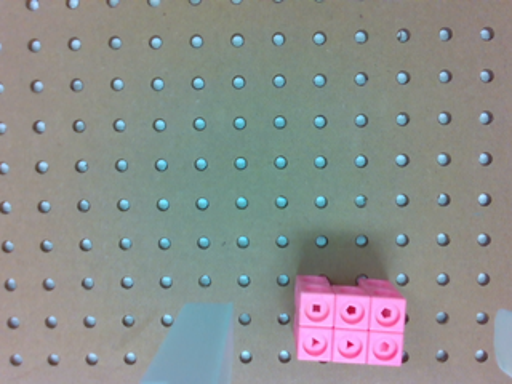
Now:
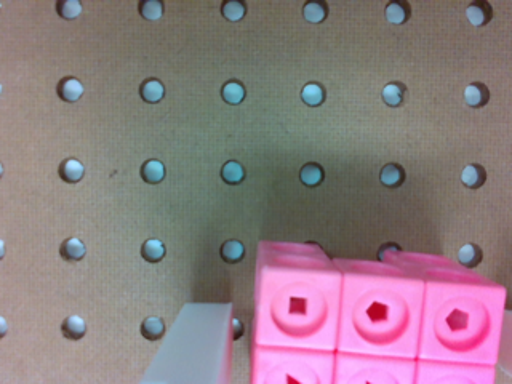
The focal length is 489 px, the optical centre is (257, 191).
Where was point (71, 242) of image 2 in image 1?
[203, 277]
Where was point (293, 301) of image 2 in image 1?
[314, 306]
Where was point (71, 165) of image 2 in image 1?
[202, 239]
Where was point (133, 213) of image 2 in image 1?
[233, 263]
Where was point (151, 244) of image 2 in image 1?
[242, 277]
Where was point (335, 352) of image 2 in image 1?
[333, 328]
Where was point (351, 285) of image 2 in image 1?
[339, 299]
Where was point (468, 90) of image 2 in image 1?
[398, 197]
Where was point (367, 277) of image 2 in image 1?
[346, 295]
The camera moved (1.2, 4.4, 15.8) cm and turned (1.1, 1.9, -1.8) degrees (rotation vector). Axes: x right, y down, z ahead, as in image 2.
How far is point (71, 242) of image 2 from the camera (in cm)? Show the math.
In image 1: (203, 277)
Lens distortion: small
Corrected for the turn = (203, 277) rotated by (-1.1, -1.9, 1.8) degrees = (183, 285)
Parallax in x = 183 - 71 = 112 px
Pixels from centre = 183 - 257 = -74 px
Depth = (focal length * move right - pixels from centre * move ahead) / parallax = (489 * 1.2 - (-74) * 15.8) / 112 = (586.8 - (-1169.2)) / 112 = 1756 / 112 = 15.7 cm
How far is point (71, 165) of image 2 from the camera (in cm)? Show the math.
In image 1: (202, 239)
Lens distortion: small
Corrected for the turn = (202, 239) rotated by (-1.1, -1.9, 1.8) degrees = (184, 247)
Parallax in x = 184 - 71 = 113 px
Pixels from centre = 184 - 257 = -73 px
Depth = (focal length * move right - pixels from centre * move ahead) / parallax = (489 * 1.2 - (-73) * 15.8) / 113 = (586.8 - (-1153.4)) / 113 = 1740.2 / 113 = 15.4 cm
